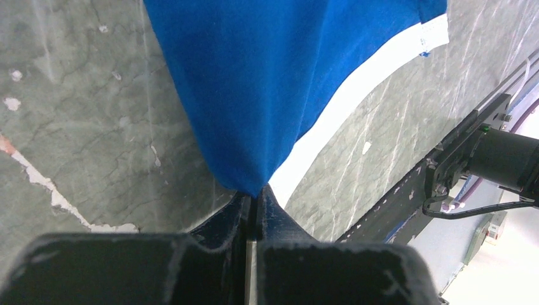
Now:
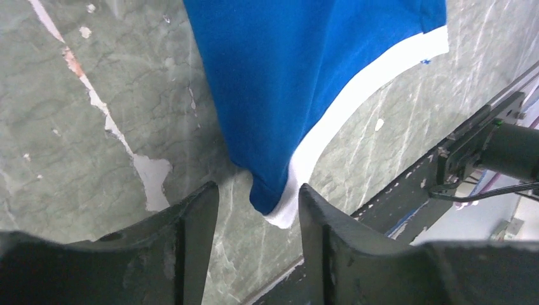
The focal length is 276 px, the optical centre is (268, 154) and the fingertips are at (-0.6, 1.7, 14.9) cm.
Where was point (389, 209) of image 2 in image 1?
[377, 225]
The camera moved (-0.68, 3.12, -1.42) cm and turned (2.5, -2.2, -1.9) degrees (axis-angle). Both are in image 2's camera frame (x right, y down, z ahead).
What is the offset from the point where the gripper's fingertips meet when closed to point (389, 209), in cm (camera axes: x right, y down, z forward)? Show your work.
Same point in image 1: (377, 225)
Lens distortion: small
Without the rotation = (377, 225) rotated by (-2.5, 2.2, 1.9) degrees = (388, 243)
Disparity in y = 243 − 209 = 34 px
Pixels from centre = 243 − 154 = 89 px
Depth = (focal length × move down − pixels from centre × move ahead) / disparity = (276 × 3.12 − 89 × (-1.42)) / 34 = (861.12 − (-126.38)) / 34 = 987.5 / 34 = 29.0 cm
Right of the camera = (x − centre x) × depth / focal length = (389 − 268) × 29.0 / 276 = 12.7 cm
Down from the camera = (y − centre y) × depth / focal length = (209 − 154) × 29.0 / 276 = 5.8 cm
From the fingertips = (right, down, depth) − fingertips = (12.7, 5.8, 29.0) − (-0.6, 1.7, 14.9) = (13.3, 4.1, 14.1) cm
Is that point where the fingertips would close? no
